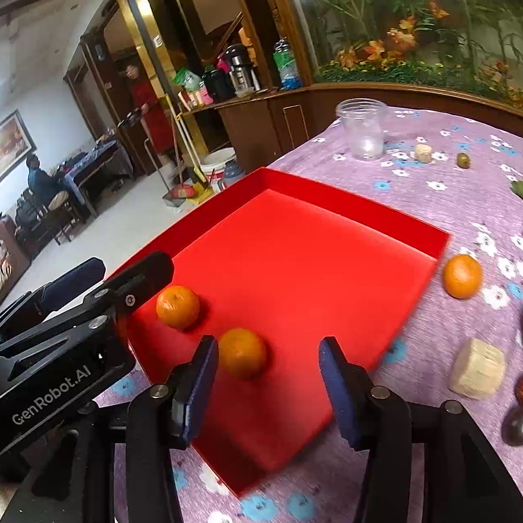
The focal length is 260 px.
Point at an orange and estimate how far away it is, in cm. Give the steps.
Location: (178, 306)
Opposite edges: (170, 326), (185, 287)
Apparent size = sqrt((185 - 170)**2 + (326 - 287)**2) = 42 px
Actual size ~ 3.4 cm
Distance = focal length * actual size / apparent size = 260 * 3.4 / 42 = 21.0 cm
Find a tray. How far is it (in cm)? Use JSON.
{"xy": [290, 258], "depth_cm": 23.5}
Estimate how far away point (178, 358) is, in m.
0.192
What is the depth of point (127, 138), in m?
2.785
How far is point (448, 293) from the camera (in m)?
0.167
